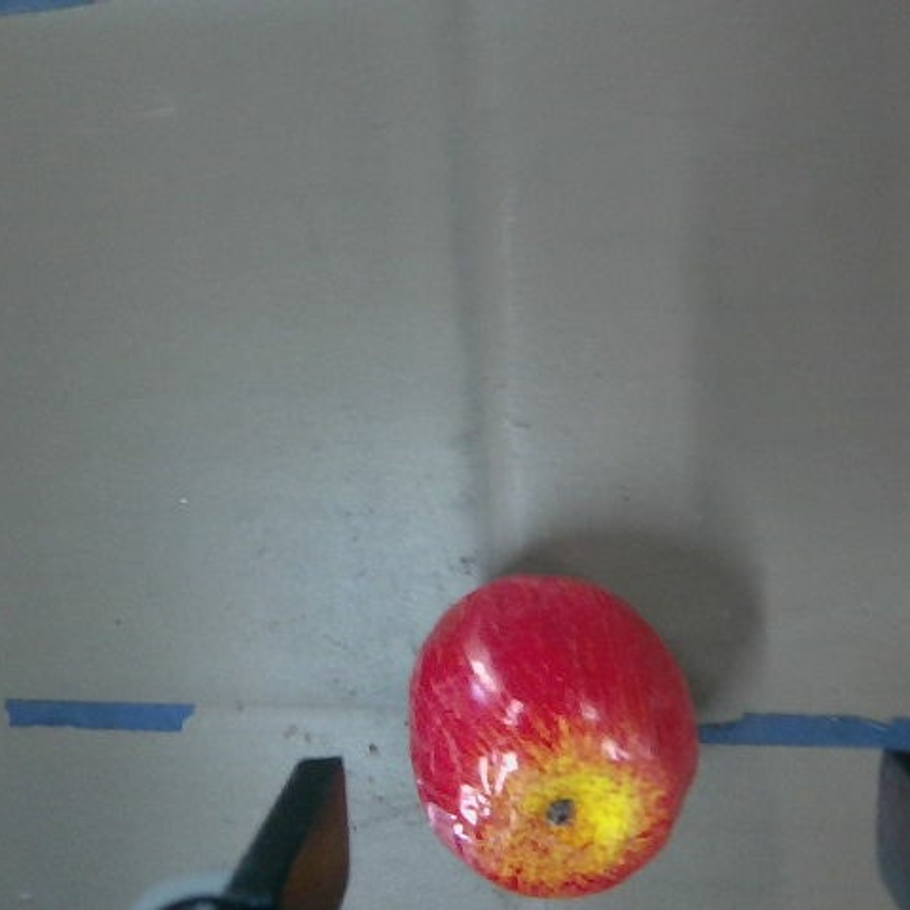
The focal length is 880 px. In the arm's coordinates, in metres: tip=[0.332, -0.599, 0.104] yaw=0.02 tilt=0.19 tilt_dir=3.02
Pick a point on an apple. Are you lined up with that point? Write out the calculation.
Apple: at (552, 711)
Going straight down, the gripper lands at: (634, 682)
Offset right in the picture ~ -0.019 m
Offset up in the picture ~ -0.006 m
Picture right, in the arm's axes = (cos(yaw), sin(yaw)) = (cos(0.02), sin(0.02)) = (1.000, 0.020)
Picture up, in the arm's axes = (-sin(yaw), cos(yaw)) = (-0.020, 1.000)
Move = offset right * picture right + offset up * picture up = -0.019 * (1.000, 0.020) + (-0.006) * (-0.020, 1.000) = (-0.019, -0.006) m
New position = tip + move = (0.332, -0.599) + (-0.019, -0.006) = (0.313, -0.605) m
Length of the move = sqrt((-0.019)**2 + (-0.006)**2) = 0.01992 m
Lined up (within 0.02 m)? 0.01992 < 0.02, so yes
